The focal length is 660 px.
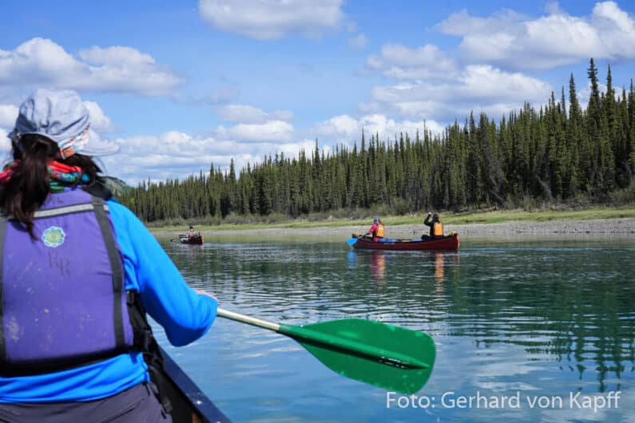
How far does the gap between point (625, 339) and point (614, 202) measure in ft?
180

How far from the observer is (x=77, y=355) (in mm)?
2402

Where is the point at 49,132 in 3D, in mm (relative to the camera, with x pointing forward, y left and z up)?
(2520, 1026, 302)

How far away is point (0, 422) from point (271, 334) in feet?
37.1

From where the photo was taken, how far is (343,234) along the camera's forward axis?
73375 millimetres

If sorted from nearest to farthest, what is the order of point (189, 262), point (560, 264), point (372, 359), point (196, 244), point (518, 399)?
point (372, 359) < point (518, 399) < point (560, 264) < point (189, 262) < point (196, 244)

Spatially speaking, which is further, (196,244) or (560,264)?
(196,244)

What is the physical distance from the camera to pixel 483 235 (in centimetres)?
5569

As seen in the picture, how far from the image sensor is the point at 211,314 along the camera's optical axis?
9.31ft

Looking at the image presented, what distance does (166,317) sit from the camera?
262 centimetres

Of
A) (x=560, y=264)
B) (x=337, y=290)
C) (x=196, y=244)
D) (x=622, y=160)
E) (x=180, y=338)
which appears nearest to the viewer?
(x=180, y=338)

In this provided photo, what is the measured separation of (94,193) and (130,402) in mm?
806

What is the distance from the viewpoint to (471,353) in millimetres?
11375

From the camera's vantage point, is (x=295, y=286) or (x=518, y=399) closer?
(x=518, y=399)

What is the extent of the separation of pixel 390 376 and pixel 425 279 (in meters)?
20.1

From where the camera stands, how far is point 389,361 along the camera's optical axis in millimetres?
3961

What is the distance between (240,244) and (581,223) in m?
28.6

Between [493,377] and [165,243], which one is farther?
[165,243]

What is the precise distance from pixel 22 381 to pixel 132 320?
44 cm

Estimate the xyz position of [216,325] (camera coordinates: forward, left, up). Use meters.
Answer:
(15.09, 2.33, -2.61)

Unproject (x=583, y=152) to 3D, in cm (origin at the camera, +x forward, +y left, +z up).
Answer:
(7325, -2966, 664)

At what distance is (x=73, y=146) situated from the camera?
2.58 m

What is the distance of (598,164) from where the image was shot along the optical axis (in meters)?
71.0
